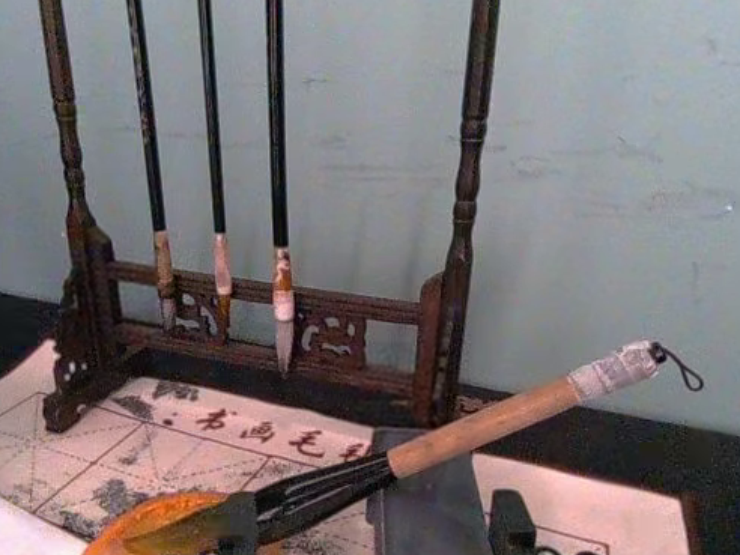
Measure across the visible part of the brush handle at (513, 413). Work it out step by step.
True size ≈ 11.3 cm
Edge pixels: (389, 465), (653, 355)
Size in pixels = √((653 − 389)² + (465 − 355)²) = 286 px
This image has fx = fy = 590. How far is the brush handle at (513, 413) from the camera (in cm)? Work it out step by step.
Distance = focal length × true size / size in pixels = 590 × 11.3 / 286 = 23.3 cm
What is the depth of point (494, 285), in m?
0.437
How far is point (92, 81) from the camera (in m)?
0.500
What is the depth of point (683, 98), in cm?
34.9
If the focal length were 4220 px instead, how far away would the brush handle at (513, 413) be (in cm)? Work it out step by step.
Distance = focal length × true size / size in pixels = 4220 × 11.3 / 286 = 166.7 cm
